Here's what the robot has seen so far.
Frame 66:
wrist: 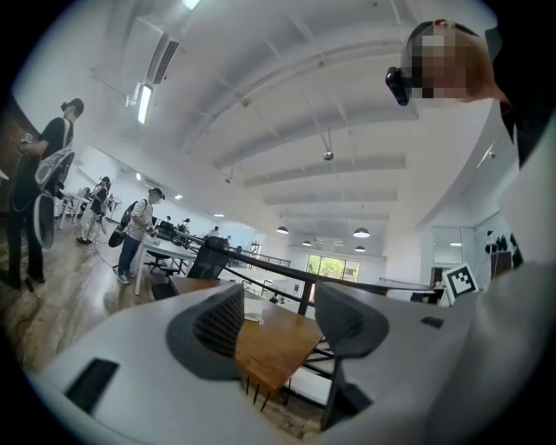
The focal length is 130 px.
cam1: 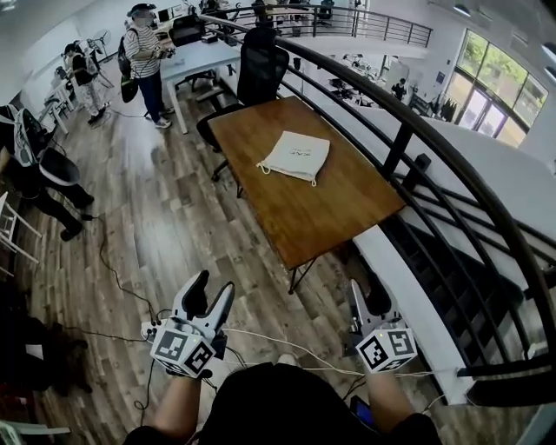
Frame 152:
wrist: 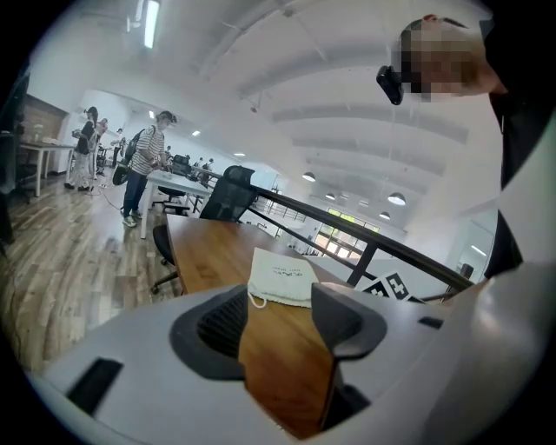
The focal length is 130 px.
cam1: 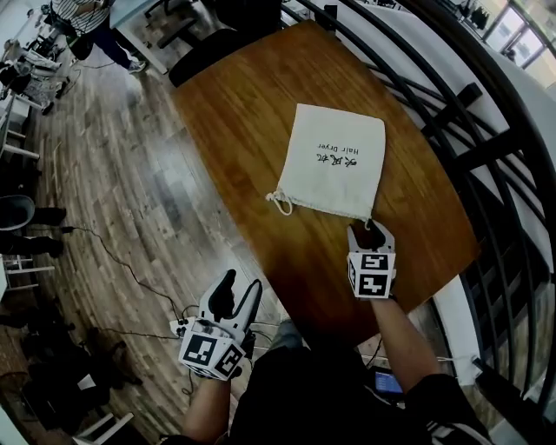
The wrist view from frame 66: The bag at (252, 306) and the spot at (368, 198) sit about 16.5 ft from each other.
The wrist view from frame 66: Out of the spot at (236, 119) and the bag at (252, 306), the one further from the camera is the spot at (236, 119).
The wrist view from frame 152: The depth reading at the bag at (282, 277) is 1.4 ft.
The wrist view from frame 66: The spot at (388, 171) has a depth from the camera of 9.6 ft.
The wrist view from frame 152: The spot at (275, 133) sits 15.1 ft from the camera.
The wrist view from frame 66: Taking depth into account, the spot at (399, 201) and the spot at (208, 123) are 20.7 ft apart.
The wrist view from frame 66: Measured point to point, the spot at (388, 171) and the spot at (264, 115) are 11.6 ft apart.
